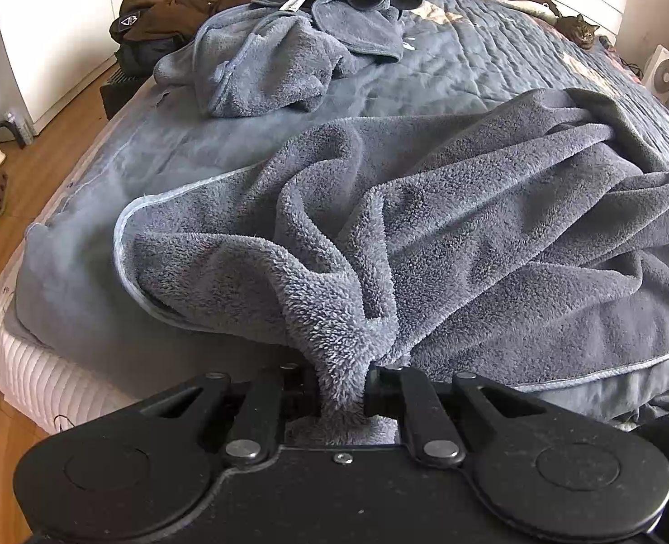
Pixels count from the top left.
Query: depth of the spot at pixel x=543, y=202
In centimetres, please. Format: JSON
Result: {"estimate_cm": 21.2}
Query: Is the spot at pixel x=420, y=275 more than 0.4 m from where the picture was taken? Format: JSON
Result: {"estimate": false}
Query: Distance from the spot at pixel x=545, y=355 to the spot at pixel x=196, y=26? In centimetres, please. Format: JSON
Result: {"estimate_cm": 99.9}
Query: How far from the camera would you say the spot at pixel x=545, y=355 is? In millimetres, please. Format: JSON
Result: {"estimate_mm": 189}
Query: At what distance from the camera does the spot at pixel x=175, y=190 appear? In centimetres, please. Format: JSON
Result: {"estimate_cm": 21.8}
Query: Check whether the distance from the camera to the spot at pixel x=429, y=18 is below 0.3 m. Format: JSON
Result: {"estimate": false}
